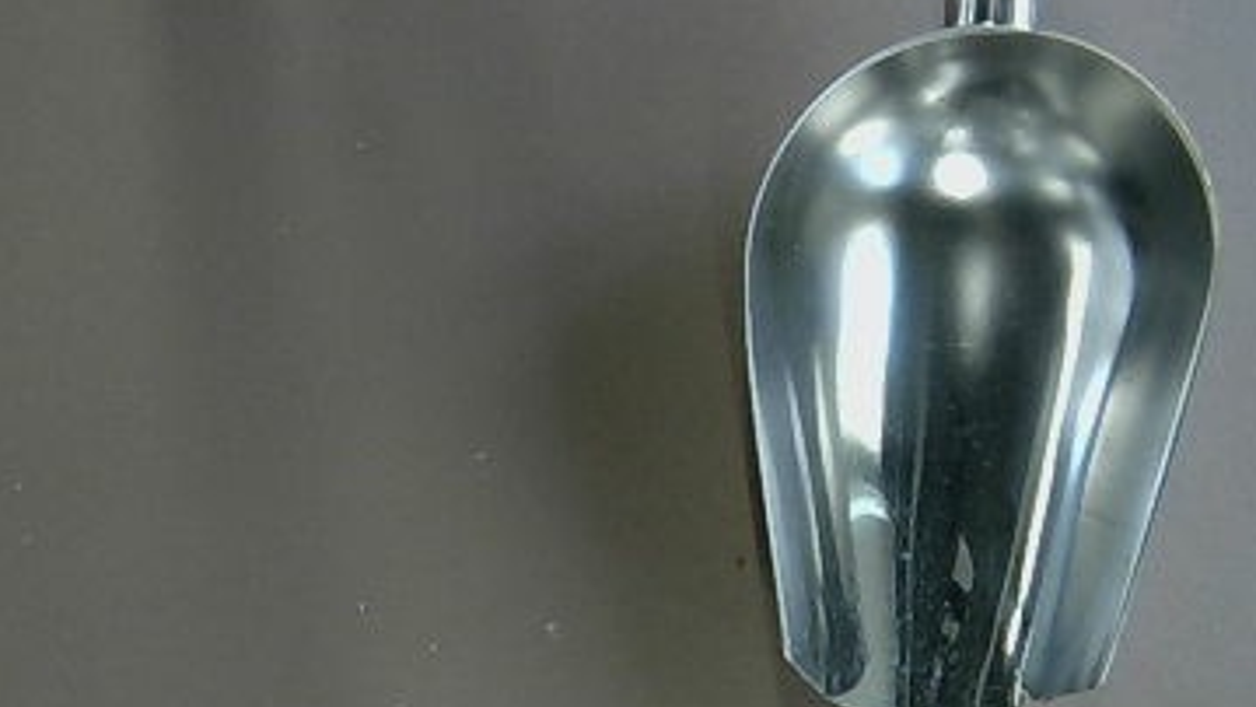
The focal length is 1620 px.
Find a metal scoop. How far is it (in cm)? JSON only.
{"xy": [984, 215], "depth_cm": 35.2}
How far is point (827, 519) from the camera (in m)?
0.351
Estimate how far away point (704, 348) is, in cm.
37.4
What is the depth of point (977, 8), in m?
0.333
